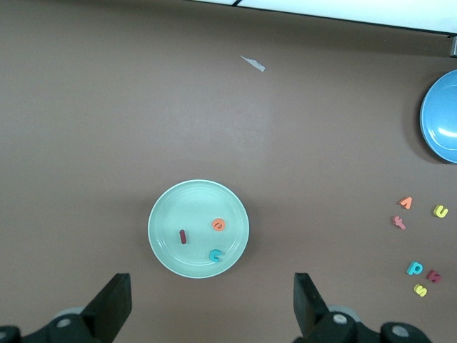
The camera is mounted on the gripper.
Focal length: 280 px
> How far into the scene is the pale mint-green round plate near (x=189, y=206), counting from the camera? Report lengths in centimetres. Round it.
roughly 56 centimeters
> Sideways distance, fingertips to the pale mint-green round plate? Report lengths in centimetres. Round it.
7 centimeters left
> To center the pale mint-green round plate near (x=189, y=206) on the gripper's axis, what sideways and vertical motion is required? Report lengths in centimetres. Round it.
7 centimeters left, 4 centimeters down
